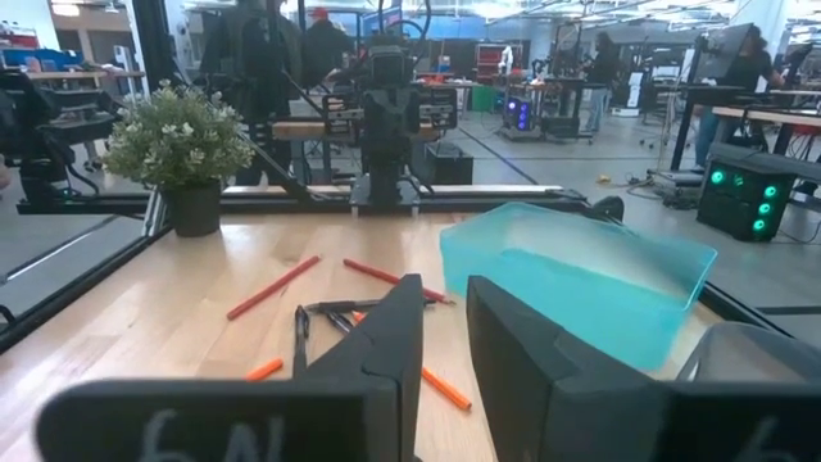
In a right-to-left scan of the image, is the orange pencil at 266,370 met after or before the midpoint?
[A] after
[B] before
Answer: [A]
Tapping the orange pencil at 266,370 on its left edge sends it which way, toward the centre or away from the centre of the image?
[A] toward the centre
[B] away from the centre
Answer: [A]
